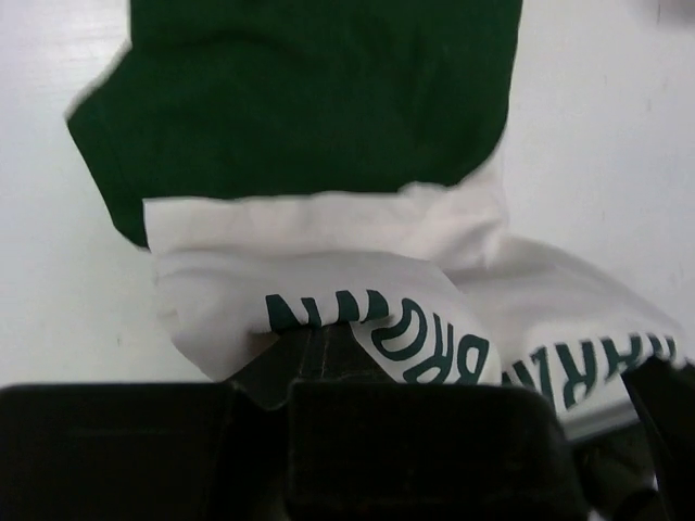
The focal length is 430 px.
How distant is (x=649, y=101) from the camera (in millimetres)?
358

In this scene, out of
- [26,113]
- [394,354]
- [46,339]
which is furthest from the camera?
[46,339]

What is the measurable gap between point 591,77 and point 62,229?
40.6 centimetres

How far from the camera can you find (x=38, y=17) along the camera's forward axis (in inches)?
9.38

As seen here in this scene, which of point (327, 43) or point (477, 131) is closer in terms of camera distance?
point (327, 43)

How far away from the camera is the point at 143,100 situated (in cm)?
25.6

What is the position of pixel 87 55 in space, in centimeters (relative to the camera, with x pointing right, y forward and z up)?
(-14.9, 24.9, 12.3)

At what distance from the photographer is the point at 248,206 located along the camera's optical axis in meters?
0.282

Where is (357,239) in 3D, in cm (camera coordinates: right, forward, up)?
(1.3, 29.6, 1.8)

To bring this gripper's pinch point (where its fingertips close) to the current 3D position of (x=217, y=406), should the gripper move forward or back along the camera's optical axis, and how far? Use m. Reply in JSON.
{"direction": "back", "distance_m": 0.109}

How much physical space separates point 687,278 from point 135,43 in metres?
0.525

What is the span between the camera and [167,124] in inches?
10.33

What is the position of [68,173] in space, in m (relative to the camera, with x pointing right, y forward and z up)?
(-0.168, 0.263, 0.057)

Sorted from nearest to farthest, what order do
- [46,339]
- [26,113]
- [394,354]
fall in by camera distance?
[394,354]
[26,113]
[46,339]

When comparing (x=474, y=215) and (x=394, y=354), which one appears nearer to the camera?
(x=394, y=354)

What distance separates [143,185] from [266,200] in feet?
0.251

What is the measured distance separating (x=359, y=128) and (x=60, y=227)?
0.207 meters

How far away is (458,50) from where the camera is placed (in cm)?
29.3

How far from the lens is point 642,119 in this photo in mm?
361

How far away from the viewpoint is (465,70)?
29.6cm

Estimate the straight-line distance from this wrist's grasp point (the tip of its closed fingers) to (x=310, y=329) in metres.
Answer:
0.035

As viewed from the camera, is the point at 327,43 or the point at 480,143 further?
the point at 480,143

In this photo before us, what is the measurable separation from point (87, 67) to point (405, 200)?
21.8cm

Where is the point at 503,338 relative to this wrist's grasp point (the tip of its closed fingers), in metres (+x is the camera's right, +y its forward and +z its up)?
(0.069, 0.016, -0.012)

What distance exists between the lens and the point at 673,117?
1.210ft

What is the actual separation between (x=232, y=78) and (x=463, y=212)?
0.183 meters

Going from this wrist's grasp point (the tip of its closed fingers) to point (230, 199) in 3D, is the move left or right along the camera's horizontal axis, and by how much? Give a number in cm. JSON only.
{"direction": "left", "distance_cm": 6.6}
